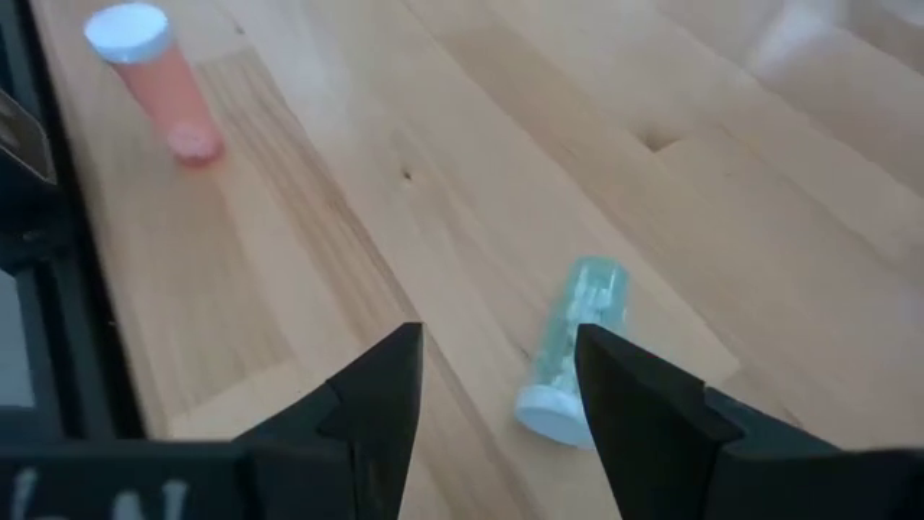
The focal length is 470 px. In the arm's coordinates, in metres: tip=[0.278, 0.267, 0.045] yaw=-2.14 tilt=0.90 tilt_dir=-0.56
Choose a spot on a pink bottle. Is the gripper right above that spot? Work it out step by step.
Pink bottle: pixel (126, 31)
Going straight down, the gripper lands at: (495, 402)
Offset right in the picture ≈ -0.131 m
Offset up in the picture ≈ 0.113 m
Picture right, in the arm's axes = (cos(yaw), sin(yaw)) = (cos(-2.14), sin(-2.14)) = (-0.539, -0.842)
Picture up, in the arm's axes = (-sin(yaw), cos(yaw)) = (0.842, -0.539)
Move = offset right · picture right + offset up · picture up = -0.131 · (-0.539, -0.842) + 0.113 · (0.842, -0.539) = (0.166, 0.049) m
New position = tip + move = (0.278, 0.267) + (0.166, 0.049) = (0.444, 0.316) m
Distance to move = √(0.166² + 0.049²) = 0.173 m
Lined up (within 0.02 m)? 0.173 ≥ 0.02, so no
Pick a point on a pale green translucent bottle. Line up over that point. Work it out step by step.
Pale green translucent bottle: pixel (592, 304)
Going straight down, the gripper lands at: (495, 402)
Offset right in the picture ≈ 0.034 m
Offset up in the picture ≈ 0.030 m
Picture right, in the arm's axes = (cos(yaw), sin(yaw)) = (cos(-2.14), sin(-2.14)) = (-0.539, -0.842)
Picture up, in the arm's axes = (-sin(yaw), cos(yaw)) = (0.842, -0.539)
Move = offset right · picture right + offset up · picture up = 0.034 · (-0.539, -0.842) + 0.030 · (0.842, -0.539) = (0.007, -0.045) m
New position = tip + move = (0.278, 0.267) + (0.007, -0.045) = (0.285, 0.222) m
Distance to move = √(0.007² + (-0.045)²) = 0.046 m
Lined up already (within 0.02 m)? 0.046 ≥ 0.02, so no
